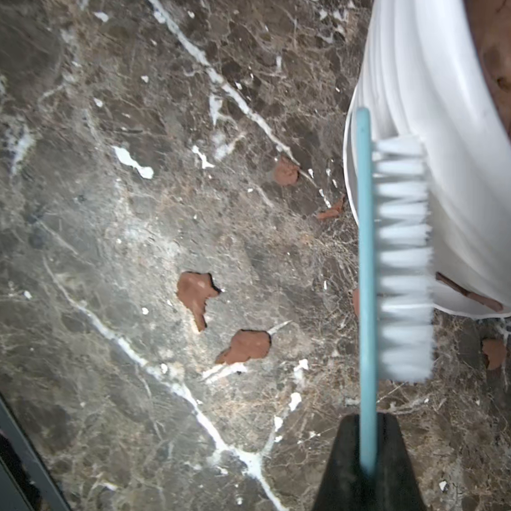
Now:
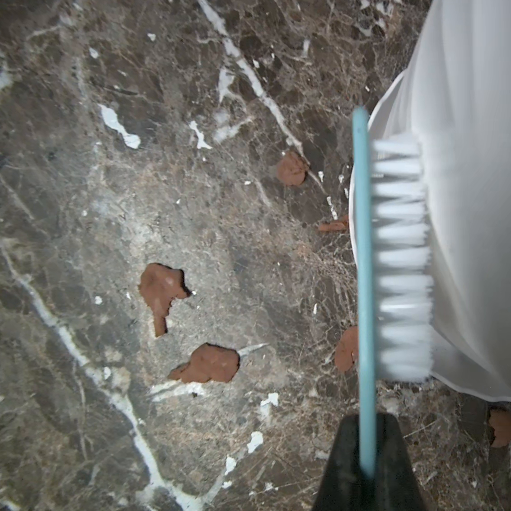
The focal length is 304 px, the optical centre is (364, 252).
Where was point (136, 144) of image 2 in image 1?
[150, 174]
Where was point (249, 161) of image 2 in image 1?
[248, 171]
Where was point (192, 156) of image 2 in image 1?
[199, 176]
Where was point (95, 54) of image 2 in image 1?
[100, 103]
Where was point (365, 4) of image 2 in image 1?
[323, 15]
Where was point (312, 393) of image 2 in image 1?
[334, 354]
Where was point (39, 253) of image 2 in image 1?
[89, 281]
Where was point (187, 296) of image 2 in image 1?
[218, 294]
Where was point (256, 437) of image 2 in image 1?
[295, 397]
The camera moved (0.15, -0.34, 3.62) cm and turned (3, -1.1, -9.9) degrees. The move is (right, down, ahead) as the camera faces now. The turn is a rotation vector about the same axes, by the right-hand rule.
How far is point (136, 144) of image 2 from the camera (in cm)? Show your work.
Match in image 1: (150, 174)
Lens distortion: small, but non-square pixels can throw off triangulation
Depth by eye ≈ 18.4 cm
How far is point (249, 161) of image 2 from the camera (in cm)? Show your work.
Match in image 1: (248, 171)
Lens distortion: small, but non-square pixels can throw off triangulation
Depth by eye ≈ 19.2 cm
